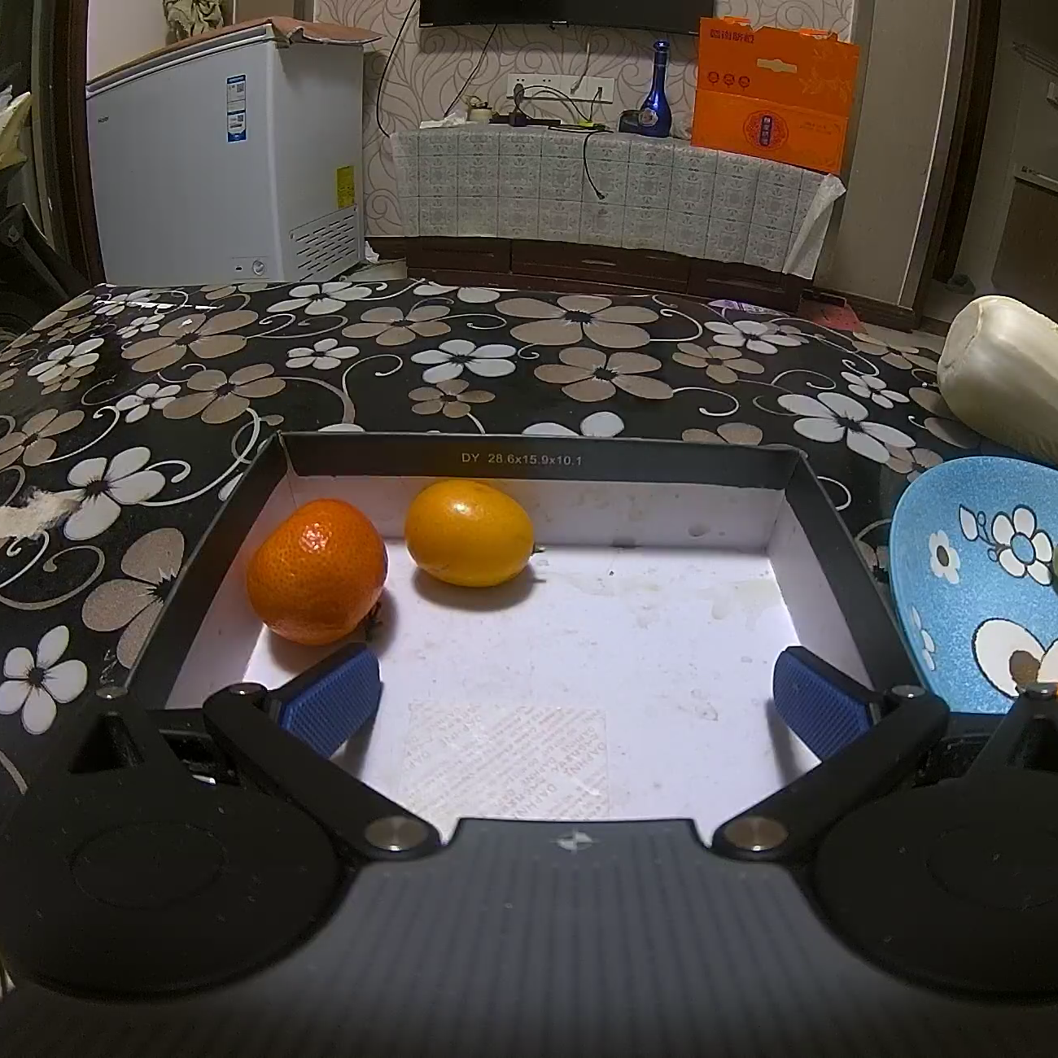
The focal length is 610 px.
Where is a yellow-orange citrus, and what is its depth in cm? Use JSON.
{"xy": [469, 531], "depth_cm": 16.8}
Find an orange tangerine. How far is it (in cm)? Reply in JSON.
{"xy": [316, 572], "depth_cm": 14.3}
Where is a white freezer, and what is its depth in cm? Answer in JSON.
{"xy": [229, 172], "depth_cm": 127.3}
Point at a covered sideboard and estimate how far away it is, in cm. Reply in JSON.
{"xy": [603, 196], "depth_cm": 144.7}
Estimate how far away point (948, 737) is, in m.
0.08
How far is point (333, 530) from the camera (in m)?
0.15
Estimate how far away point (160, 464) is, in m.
0.23
